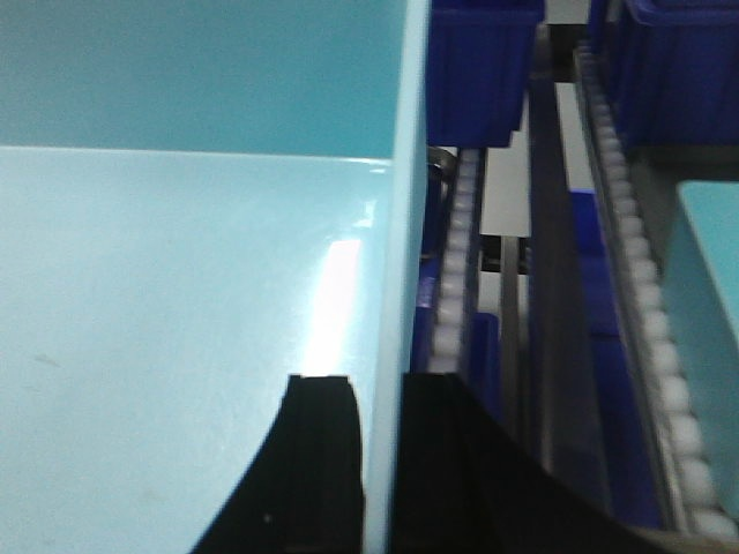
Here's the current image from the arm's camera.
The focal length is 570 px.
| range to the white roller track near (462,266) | 21.8 in. |
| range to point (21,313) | 8.3 in. |
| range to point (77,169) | 9.1 in. |
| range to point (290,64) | 8.5 in. |
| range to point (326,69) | 8.6 in. |
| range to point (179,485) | 7.8 in. |
